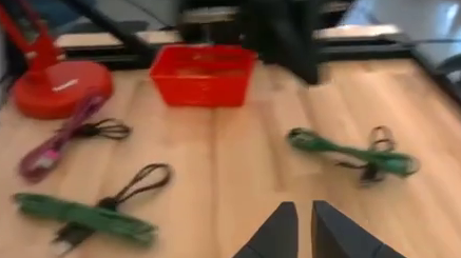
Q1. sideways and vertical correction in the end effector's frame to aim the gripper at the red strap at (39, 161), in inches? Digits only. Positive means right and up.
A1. [-11.4, -3.6]

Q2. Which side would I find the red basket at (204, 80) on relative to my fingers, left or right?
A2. left

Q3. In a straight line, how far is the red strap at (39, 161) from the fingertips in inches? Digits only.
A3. 16.4

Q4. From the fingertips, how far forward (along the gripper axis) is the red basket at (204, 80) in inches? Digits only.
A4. 16.0

